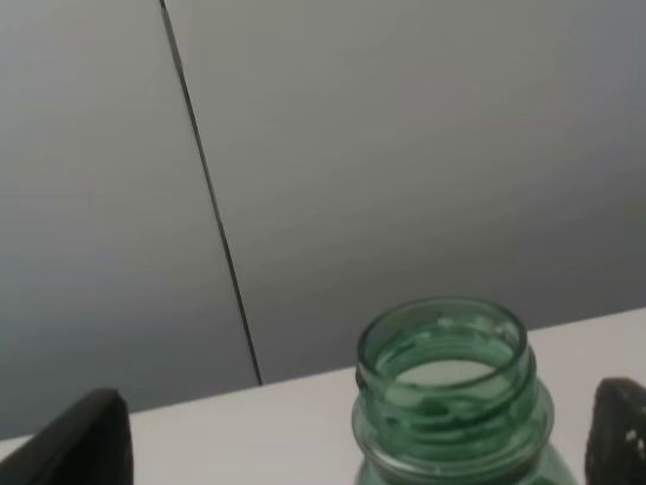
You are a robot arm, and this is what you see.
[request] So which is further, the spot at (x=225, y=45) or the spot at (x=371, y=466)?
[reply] The spot at (x=225, y=45).
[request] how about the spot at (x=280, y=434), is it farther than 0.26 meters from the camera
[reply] Yep.
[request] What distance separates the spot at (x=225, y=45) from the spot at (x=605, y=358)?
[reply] 0.360 meters.
